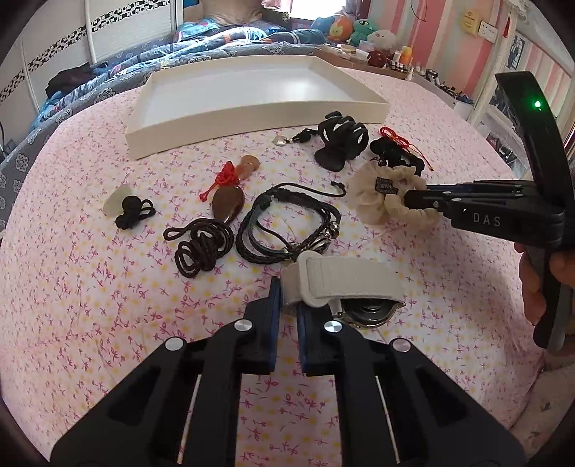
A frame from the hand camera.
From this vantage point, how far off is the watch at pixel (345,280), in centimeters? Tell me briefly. The watch at pixel (345,280) has a depth from the camera of 9.7 cm.
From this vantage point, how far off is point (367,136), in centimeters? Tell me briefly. Point (367,136) has a depth from the camera of 18.2 cm.
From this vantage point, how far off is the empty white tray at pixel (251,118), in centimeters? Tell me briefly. The empty white tray at pixel (251,118) has a depth from the camera of 20.5 cm.
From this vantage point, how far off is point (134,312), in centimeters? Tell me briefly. Point (134,312) has a depth from the camera of 10.9 cm.
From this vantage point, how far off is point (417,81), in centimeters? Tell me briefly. Point (417,81) has a depth from the camera of 61.5 cm.
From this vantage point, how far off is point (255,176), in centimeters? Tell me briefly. Point (255,176) has a depth from the camera of 18.3 cm.
